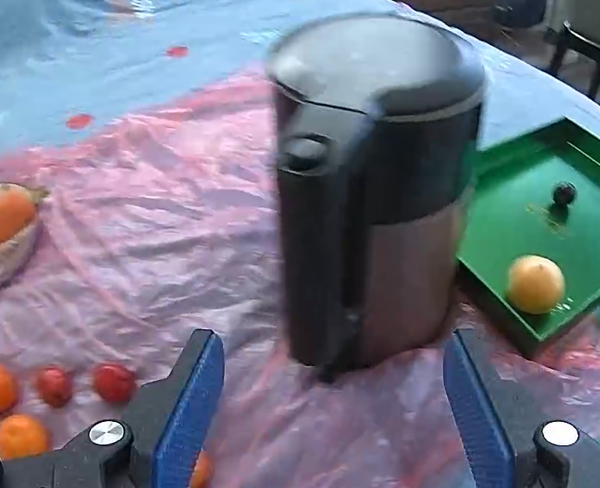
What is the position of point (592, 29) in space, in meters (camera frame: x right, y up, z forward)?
(0.810, 0.591, 1.044)

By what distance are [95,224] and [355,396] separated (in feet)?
1.079

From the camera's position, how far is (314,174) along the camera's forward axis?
0.184m

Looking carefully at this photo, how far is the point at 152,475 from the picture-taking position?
72mm

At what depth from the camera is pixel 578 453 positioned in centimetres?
6.4

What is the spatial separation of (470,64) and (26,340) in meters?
0.427

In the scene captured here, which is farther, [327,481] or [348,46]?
[327,481]

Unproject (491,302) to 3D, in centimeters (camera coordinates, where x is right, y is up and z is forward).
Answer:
(16.0, -5.1, 37.5)

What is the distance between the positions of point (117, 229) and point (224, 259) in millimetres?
132

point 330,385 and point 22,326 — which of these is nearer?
point 330,385

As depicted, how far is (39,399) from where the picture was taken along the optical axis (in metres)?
0.340

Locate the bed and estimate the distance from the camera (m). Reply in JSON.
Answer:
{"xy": [32, 57], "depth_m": 0.871}

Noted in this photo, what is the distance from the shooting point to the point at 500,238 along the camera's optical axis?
455mm

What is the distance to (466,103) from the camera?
0.225 metres

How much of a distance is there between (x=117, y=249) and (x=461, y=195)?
333mm

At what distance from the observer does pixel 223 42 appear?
0.834 metres

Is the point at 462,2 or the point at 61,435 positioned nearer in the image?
the point at 61,435

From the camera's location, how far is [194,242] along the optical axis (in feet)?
1.484
